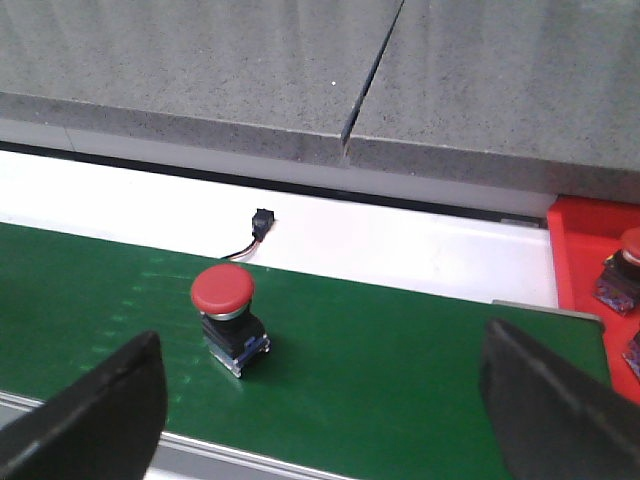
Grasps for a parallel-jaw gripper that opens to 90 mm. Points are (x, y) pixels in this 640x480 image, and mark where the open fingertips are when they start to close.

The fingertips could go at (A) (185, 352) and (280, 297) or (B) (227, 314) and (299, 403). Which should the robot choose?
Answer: A

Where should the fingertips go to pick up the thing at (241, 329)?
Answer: [[181, 328], [274, 302]]

